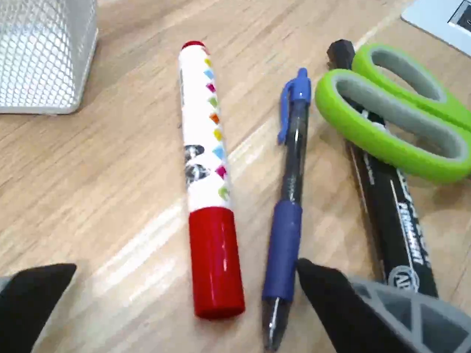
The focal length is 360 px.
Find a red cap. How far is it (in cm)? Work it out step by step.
Location: (217, 264)
Endpoints: (210, 207), (220, 318)
Span in the image = √((220 - 210)² + (318 - 207)²) = 111 px
Real span ≈ 3.7 cm
Depth = focal length · real span / span in the image = 360 · 3.7 / 111 = 12.0 cm
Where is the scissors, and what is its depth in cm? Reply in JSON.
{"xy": [433, 128], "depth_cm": 14.5}
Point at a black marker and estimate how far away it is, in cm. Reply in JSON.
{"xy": [393, 211], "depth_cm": 13.1}
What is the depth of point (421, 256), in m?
0.12
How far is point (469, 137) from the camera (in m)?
0.14
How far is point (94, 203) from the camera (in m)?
0.15
